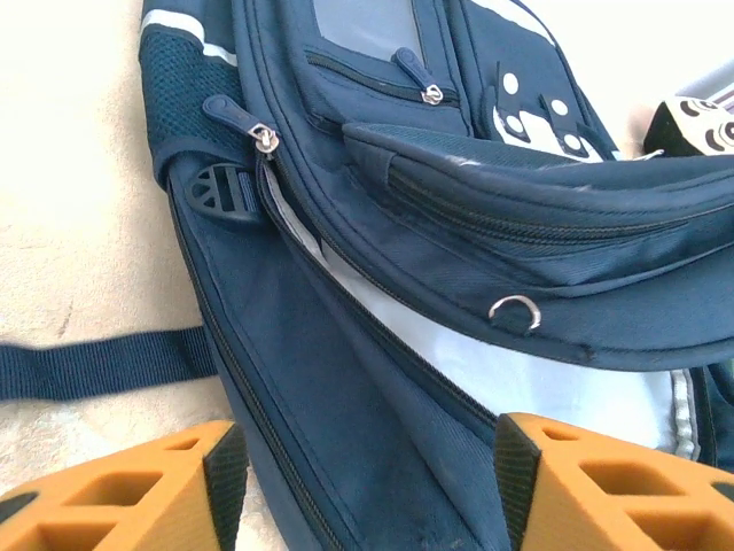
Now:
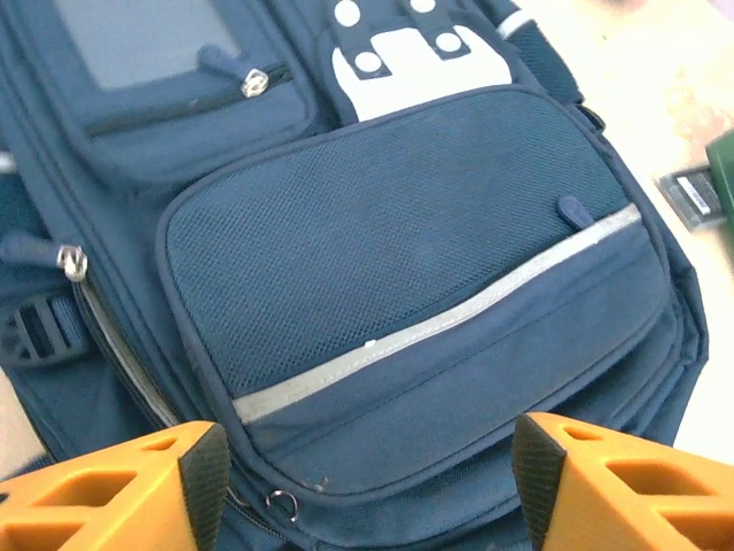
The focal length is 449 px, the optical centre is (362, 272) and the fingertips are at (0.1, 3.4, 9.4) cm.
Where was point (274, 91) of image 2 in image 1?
[443, 109]
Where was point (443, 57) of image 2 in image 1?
[565, 151]
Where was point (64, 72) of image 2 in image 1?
[300, 7]
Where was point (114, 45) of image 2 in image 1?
[339, 8]
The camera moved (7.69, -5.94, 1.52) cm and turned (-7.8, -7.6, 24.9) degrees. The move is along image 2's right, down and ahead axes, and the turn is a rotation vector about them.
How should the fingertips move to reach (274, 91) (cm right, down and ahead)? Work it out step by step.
In image 1: (443, 109)
Lens distortion: small
Without the rotation = (443, 109) rotated by (7.8, 7.6, -24.9) degrees = (414, -2)
Parallax in x = 414 - 274 = 140 px
Pixels from centre = 414 - 362 = 52 px
Depth = (focal length × move right - pixels from centre × move ahead) / parallax = (449 × 7.69 - 52 × 1.52) / 140 = (3452.81 - 79.04) / 140 = 3373.77 / 140 = 24.1 cm
Right of the camera = (x - centre x) × depth / focal length = (274 - 362) × 24.1 / 449 = -4.7 cm
Down from the camera = (y - centre y) × depth / focal length = (91 - 272) × 24.1 / 449 = -9.7 cm
From the fingertips = (right, down, depth) - fingertips = (-4.7, -9.7, 24.1) - (0.1, 3.4, 9.4) = (-4.8, -13.1, 14.7) cm
Would the fingertips close on that exact spot? no
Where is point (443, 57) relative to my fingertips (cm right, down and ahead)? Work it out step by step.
In image 1: (565, 151)
Lens distortion: small
Without the rotation = (565, 151) rotated by (7.8, 7.6, -24.9) degrees = (560, -26)
Parallax in x = 560 - 443 = 117 px
Pixels from centre = 560 - 362 = 198 px
Depth = (focal length × move right - pixels from centre × move ahead) / parallax = (449 × 7.69 - 198 × 1.52) / 117 = (3452.81 - 300.96) / 117 = 3151.85 / 117 = 26.9 cm
Right of the camera = (x - centre x) × depth / focal length = (443 - 362) × 26.9 / 449 = 4.9 cm
Down from the camera = (y - centre y) × depth / focal length = (57 - 272) × 26.9 / 449 = -12.9 cm
From the fingertips = (right, down, depth) - fingertips = (4.9, -12.9, 26.9) - (0.1, 3.4, 9.4) = (4.8, -16.3, 17.5) cm
Would the fingertips close on that exact spot? no
